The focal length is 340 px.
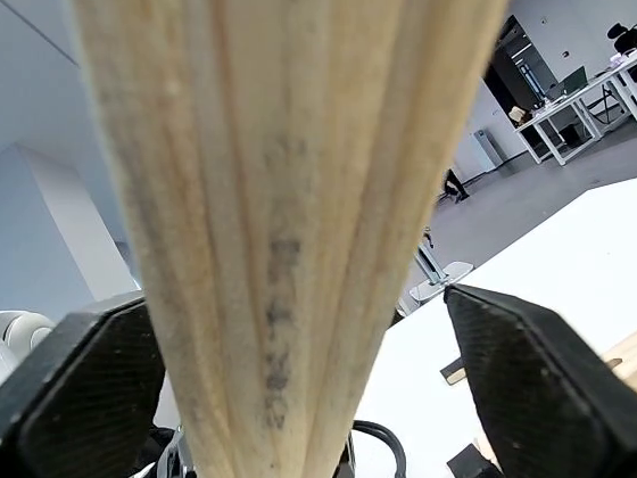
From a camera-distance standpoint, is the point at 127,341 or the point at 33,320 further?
the point at 33,320

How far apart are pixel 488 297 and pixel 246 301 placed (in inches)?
2.16

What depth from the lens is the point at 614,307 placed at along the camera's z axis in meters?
0.331

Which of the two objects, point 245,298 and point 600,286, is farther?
point 600,286

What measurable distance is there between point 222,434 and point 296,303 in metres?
0.037

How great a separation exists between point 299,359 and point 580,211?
2.359ft

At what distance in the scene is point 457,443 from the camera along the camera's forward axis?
0.948 ft

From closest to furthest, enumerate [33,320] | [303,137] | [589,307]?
[303,137], [33,320], [589,307]

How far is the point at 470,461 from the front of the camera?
239 millimetres

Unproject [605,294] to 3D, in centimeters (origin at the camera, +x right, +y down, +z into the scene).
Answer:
(30.2, 5.8, 36.0)

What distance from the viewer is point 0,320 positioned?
21.9cm

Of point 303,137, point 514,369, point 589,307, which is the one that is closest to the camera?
point 303,137

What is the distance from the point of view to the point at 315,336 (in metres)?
0.059

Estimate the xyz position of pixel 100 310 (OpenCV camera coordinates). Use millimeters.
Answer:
(-44, 14, 68)

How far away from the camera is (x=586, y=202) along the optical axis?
0.630 m

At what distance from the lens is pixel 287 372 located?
61 millimetres

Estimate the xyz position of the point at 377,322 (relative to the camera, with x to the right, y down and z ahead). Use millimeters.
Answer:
(10, 15, 61)

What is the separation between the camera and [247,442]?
70mm

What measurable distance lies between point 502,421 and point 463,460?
0.232m

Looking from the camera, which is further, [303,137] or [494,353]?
[494,353]

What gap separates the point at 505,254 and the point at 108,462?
2.338ft

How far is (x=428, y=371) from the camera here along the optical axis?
0.433 meters

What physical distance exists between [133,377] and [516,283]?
0.553m
